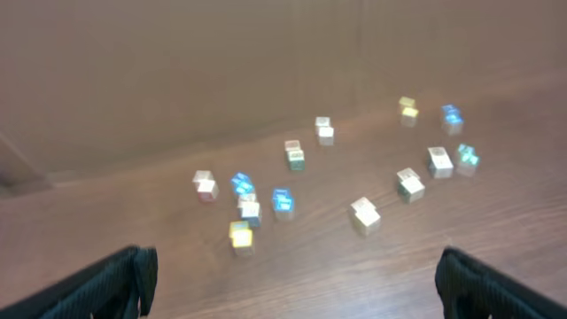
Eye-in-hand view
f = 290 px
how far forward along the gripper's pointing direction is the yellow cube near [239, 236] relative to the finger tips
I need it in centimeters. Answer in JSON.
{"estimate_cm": 29.4}
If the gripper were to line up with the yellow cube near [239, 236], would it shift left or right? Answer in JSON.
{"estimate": "left"}
